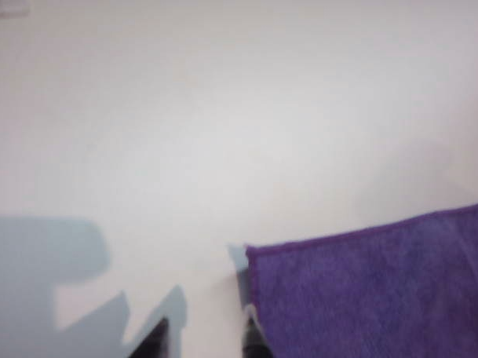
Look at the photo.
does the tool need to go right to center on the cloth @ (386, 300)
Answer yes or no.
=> yes
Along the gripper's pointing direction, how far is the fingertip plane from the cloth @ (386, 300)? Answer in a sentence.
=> Ignoring sideways offset, the cloth @ (386, 300) is ahead of the fingertips along the gripper's axis by 3.1 inches.
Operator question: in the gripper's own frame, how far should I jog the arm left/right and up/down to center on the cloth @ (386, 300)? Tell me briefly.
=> Go 3.5 inches to the right and 2.8 inches down.
